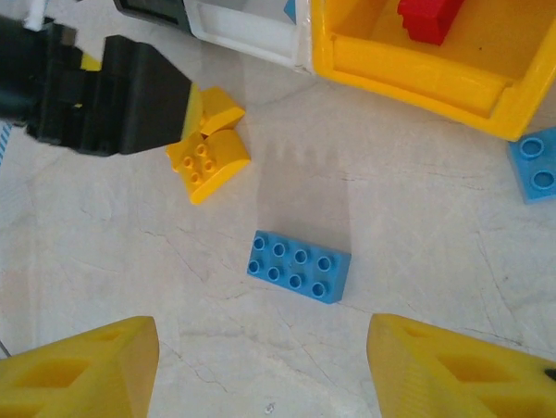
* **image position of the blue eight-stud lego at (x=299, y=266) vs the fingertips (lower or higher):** Higher
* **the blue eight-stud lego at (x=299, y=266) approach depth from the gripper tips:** 12 cm
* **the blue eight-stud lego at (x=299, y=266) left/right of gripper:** Right
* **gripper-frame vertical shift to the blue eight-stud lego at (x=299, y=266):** 7 cm down
